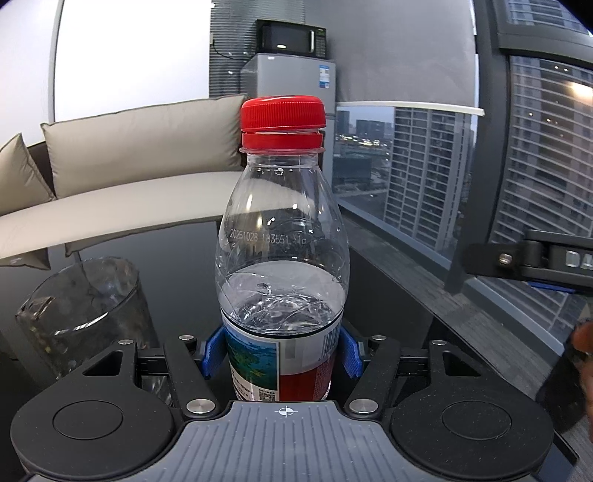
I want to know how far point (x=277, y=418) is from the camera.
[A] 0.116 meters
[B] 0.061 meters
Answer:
B
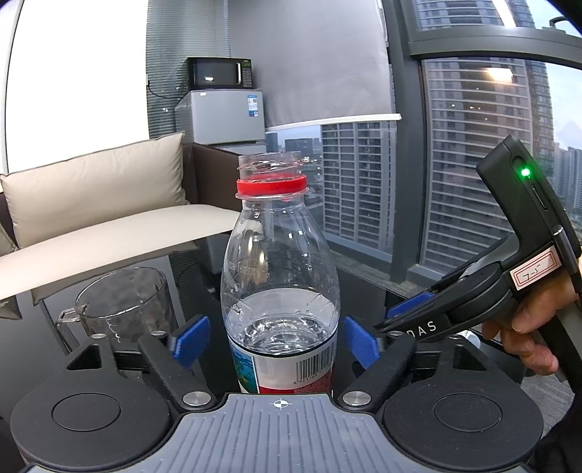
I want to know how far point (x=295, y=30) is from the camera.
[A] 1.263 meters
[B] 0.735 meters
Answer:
A
